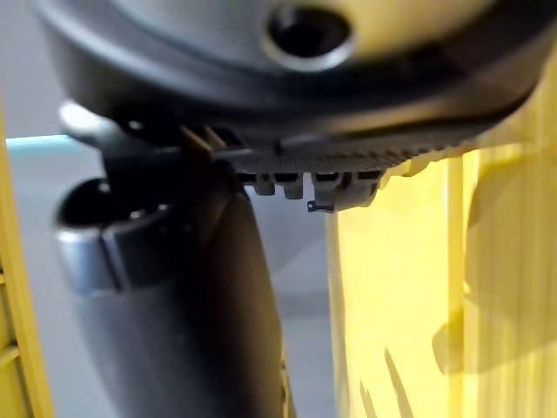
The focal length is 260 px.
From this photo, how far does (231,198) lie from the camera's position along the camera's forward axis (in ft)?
0.196

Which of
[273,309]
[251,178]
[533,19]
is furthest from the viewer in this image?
[251,178]

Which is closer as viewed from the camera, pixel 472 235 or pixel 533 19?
pixel 533 19

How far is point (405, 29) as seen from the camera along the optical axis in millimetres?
45

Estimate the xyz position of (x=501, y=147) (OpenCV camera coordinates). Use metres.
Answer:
(0.068, -0.021, 0.082)

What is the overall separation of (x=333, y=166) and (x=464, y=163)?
0.159 feet

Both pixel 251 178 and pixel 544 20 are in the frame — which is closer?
pixel 544 20

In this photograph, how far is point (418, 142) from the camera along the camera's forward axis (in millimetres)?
61

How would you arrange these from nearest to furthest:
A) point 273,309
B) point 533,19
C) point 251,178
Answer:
point 533,19
point 273,309
point 251,178

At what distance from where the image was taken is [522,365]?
0.093 m

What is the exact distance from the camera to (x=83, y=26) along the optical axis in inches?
1.70

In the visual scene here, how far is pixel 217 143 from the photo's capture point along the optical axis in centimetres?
6.0

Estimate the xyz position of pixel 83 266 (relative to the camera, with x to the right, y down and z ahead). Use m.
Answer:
(-0.034, 0.009, 0.044)

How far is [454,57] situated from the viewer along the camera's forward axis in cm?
4.8

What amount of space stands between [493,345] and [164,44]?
0.432 feet

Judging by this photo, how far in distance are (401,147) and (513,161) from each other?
1.85 inches

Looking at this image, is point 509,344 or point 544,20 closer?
point 544,20

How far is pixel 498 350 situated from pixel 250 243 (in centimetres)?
9.9

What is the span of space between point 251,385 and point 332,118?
0.210 ft

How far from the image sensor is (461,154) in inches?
3.51

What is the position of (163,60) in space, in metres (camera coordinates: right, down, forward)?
(-0.021, -0.027, 0.046)

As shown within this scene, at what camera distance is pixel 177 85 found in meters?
0.048

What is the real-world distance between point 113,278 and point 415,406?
0.160 metres
